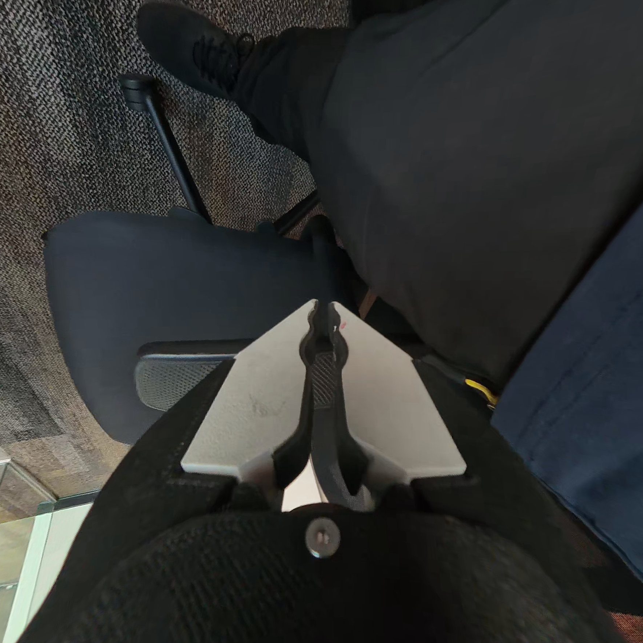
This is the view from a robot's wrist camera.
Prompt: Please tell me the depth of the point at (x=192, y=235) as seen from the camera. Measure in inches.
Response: The camera is 13.6 inches from the point at (x=192, y=235).

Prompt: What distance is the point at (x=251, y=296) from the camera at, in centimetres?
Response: I'd say 39.5 centimetres.

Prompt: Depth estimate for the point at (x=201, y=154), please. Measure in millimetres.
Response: I'd estimate 695 millimetres.

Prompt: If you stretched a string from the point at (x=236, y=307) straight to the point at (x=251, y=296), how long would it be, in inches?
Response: Around 1.1 inches, point to point.

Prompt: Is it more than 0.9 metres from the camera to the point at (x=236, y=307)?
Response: no

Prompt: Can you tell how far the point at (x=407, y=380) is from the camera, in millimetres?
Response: Maybe 86 millimetres.

